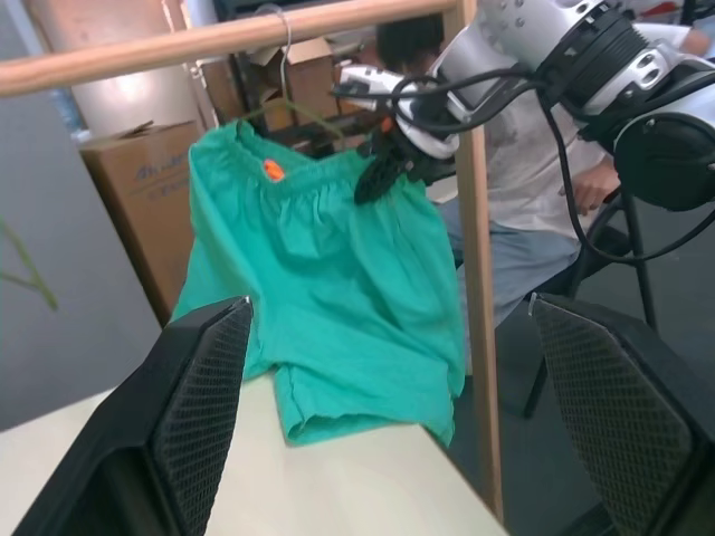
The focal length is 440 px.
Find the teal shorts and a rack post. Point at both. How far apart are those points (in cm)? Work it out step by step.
Teal shorts: at (325, 279), depth ≈ 45.9 cm
Rack post: at (478, 279), depth ≈ 68.9 cm
Difference in the image plane ≈ 22.1 cm
Depth difference = 68.9 - 45.9 = 23.0 cm
Distance = sqrt(difference in the image plane^2 + depth difference^2) = sqrt(22.1^2 + 23.0^2) = 31.9 cm
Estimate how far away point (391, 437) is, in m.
0.364
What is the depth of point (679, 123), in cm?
26.5
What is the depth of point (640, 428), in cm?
6.7
